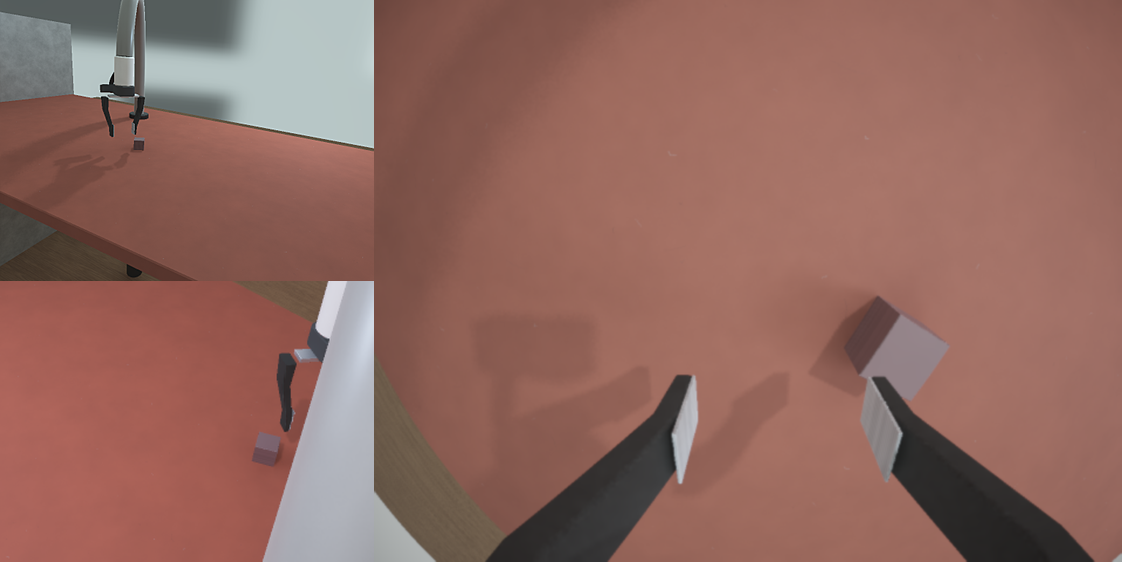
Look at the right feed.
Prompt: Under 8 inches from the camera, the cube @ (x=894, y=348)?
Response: yes

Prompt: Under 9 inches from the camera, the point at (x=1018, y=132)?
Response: yes

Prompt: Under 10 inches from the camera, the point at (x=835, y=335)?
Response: yes

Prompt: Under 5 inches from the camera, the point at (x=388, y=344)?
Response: no

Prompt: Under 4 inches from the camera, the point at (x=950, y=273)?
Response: no

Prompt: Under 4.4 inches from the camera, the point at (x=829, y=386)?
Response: no

